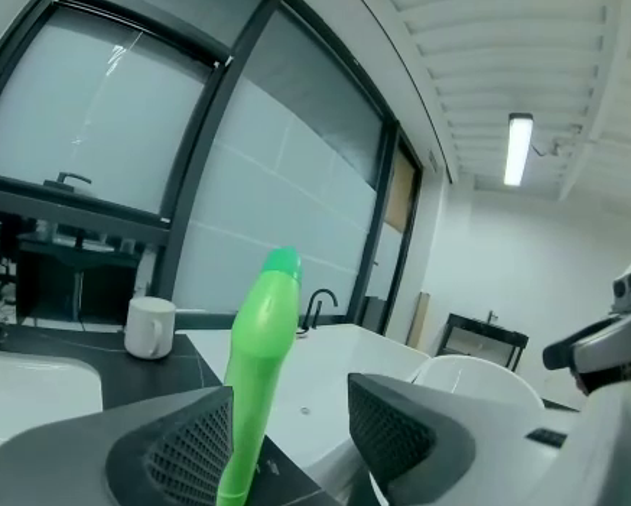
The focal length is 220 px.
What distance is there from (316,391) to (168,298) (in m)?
0.938

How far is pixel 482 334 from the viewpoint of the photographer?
2252 mm

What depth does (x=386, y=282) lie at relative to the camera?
2531 millimetres

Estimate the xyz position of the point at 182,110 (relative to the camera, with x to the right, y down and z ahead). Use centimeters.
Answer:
(-53.5, -61.2, 73.9)

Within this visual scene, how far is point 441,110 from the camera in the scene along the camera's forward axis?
77.44 inches

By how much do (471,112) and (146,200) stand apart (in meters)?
2.840

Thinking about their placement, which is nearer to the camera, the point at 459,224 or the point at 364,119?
the point at 364,119

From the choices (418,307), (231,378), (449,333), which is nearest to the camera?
(231,378)

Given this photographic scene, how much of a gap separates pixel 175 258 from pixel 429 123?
2.507 metres

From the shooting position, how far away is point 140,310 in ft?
0.897

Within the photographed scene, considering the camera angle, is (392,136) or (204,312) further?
(392,136)

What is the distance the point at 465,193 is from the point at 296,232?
2.952 m

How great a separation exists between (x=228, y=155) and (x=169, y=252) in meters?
0.530

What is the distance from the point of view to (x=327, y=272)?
165.5 centimetres

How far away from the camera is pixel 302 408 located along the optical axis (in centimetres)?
101.4

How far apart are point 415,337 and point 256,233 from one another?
8.458 feet

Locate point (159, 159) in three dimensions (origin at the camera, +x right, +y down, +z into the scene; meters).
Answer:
(-0.605, -0.386, 0.714)

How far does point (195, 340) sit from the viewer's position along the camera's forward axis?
2.490 feet

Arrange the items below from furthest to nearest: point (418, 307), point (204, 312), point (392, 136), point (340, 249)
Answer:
point (418, 307) → point (392, 136) → point (340, 249) → point (204, 312)

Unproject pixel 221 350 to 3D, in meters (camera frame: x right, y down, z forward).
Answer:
(-0.365, 0.381, 0.752)

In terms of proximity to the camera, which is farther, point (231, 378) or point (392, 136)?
point (392, 136)

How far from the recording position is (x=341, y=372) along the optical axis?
1.245 meters

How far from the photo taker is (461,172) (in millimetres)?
3000
